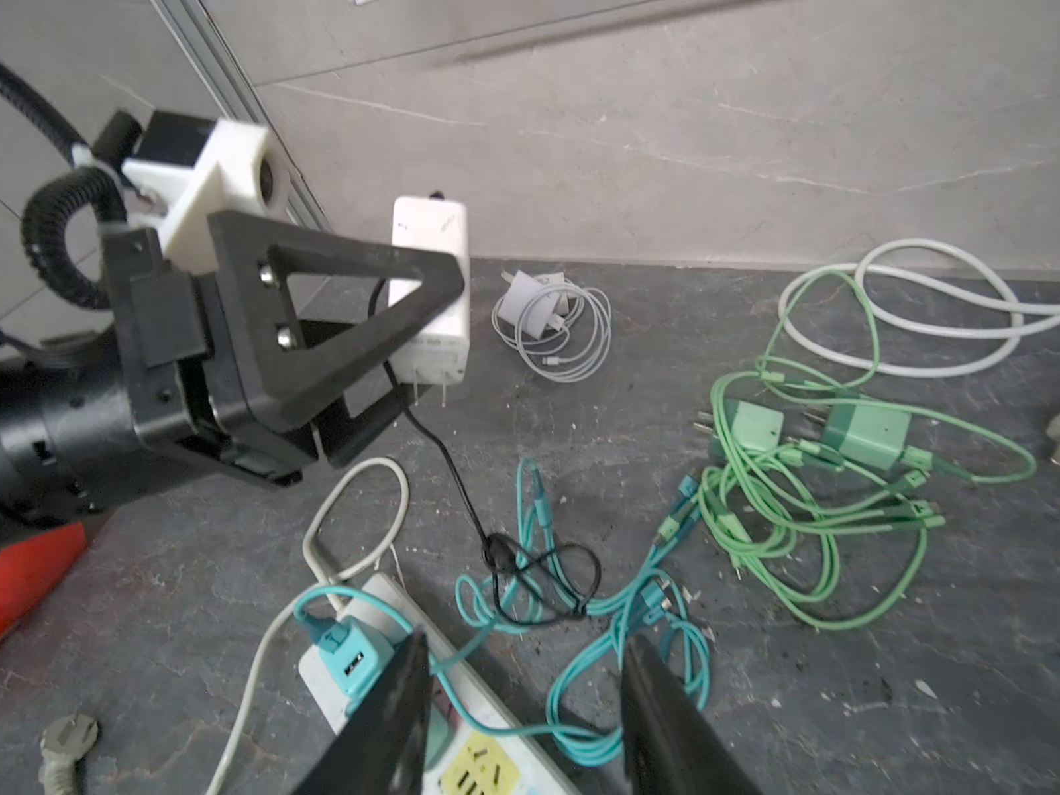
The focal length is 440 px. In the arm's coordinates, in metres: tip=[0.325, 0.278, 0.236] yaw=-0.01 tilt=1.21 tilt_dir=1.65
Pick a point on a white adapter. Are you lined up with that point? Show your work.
White adapter: pixel (428, 224)
Spot straight below the gripper: (613, 756)
Gap right in the image ≈ -0.032 m
Gap up in the image ≈ 0.144 m
Image right, in the arm's axes = (cos(yaw), sin(yaw)) = (cos(-0.01), sin(-0.01)) = (1.000, -0.010)
Image up, in the arm's axes = (-sin(yaw), cos(yaw)) = (0.010, 1.000)
Move = gap right × image right + gap up × image up = -0.032 × (1.000, -0.010) + 0.144 × (0.010, 1.000) = (-0.031, 0.144) m
Target = tip + move = (0.325, 0.278) + (-0.031, 0.144) = (0.294, 0.422) m
Length of the move = √((-0.031)² + 0.144²) = 0.147 m
Lined up (within 0.02 m)? 0.147 ≥ 0.02, so no
